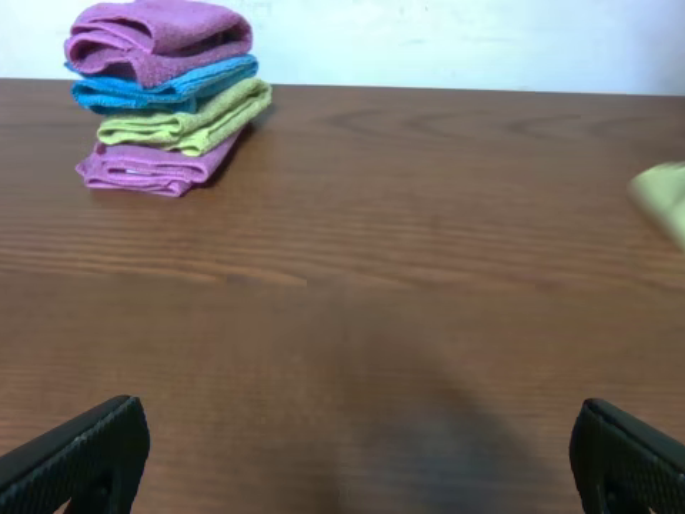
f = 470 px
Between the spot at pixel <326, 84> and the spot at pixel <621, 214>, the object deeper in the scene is the spot at pixel <326, 84>.
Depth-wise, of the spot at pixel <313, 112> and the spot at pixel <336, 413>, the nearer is the spot at pixel <336, 413>.
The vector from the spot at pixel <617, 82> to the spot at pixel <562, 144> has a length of 19.1 cm.
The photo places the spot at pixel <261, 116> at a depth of 52.9 cm.
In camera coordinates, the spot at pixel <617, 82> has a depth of 58.0 cm.
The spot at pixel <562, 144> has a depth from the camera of 47.8 cm.
